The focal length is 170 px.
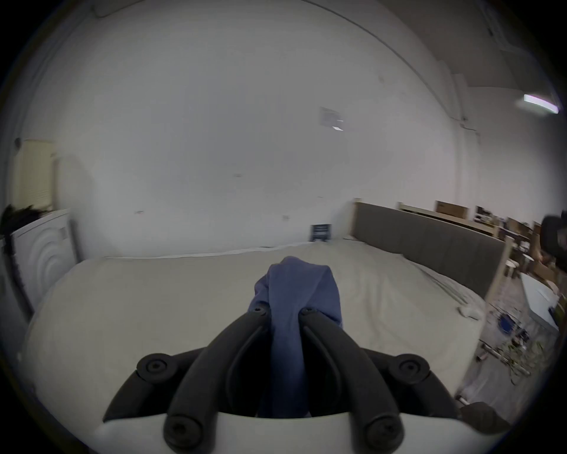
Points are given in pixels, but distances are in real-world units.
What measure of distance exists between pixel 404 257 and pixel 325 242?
22.68 inches

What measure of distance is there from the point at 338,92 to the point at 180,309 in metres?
1.77

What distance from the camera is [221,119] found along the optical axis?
0.86 metres

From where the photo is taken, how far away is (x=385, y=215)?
102.5 centimetres

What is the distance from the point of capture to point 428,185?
1964 mm

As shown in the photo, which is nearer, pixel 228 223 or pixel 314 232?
pixel 228 223

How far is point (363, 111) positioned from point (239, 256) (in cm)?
163.3

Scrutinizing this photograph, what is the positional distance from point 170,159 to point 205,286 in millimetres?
771

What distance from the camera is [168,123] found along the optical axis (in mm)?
736

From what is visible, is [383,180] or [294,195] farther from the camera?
[383,180]

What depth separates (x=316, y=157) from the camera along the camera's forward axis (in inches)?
45.88

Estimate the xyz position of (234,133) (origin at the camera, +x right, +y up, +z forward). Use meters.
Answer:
(-0.310, 0.587, 0.916)

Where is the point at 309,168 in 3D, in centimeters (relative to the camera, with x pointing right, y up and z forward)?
(18.5, 43.4, 116.5)

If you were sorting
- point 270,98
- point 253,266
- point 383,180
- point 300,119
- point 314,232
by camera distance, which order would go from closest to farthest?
point 253,266 < point 270,98 < point 300,119 < point 314,232 < point 383,180

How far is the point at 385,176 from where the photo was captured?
4.921ft

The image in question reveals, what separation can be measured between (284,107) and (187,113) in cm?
64.9

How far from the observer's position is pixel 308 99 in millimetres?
1021

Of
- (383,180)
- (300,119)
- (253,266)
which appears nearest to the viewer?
(253,266)

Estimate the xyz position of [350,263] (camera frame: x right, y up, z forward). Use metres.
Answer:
(0.366, -0.199, 0.865)

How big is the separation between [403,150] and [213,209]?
6.921 feet

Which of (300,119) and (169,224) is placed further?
(300,119)

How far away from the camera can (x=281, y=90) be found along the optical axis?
93.6 centimetres

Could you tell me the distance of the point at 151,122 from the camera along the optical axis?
688mm
